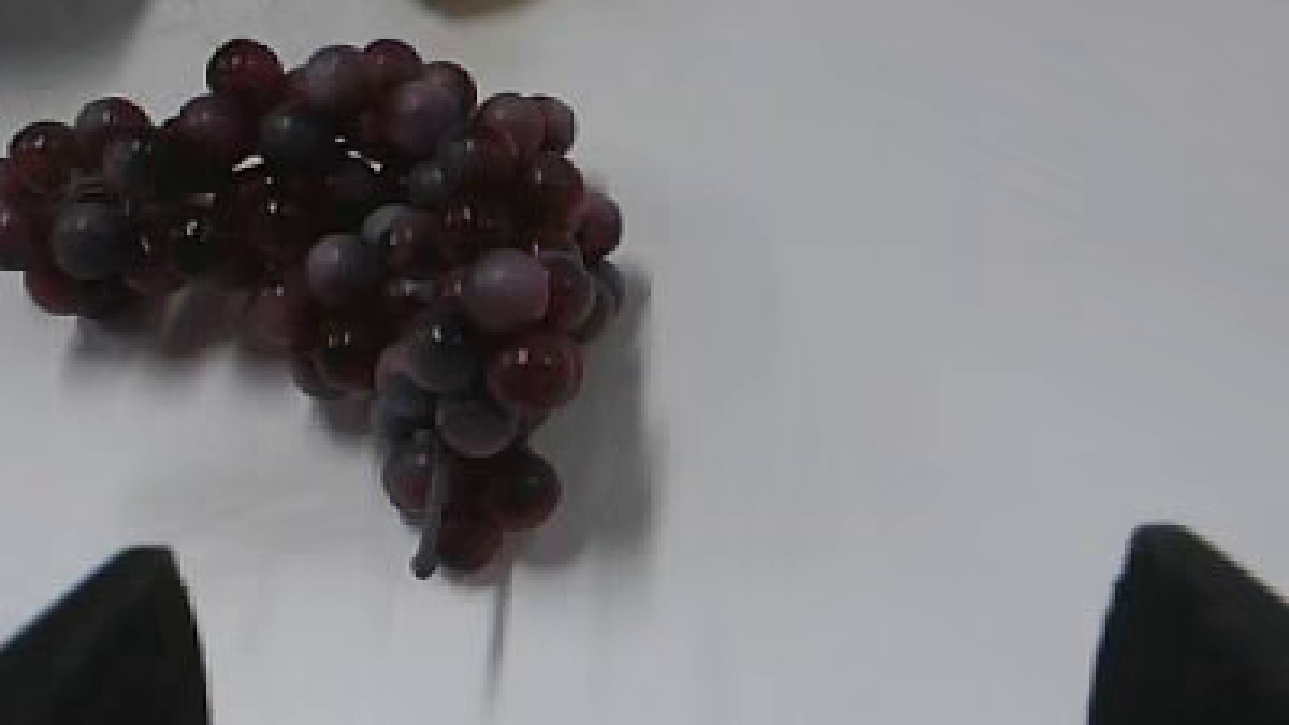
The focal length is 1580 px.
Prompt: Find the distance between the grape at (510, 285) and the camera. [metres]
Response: It's roughly 0.321 metres from the lens.

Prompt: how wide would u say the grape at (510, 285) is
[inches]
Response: It's about 0.7 inches across.

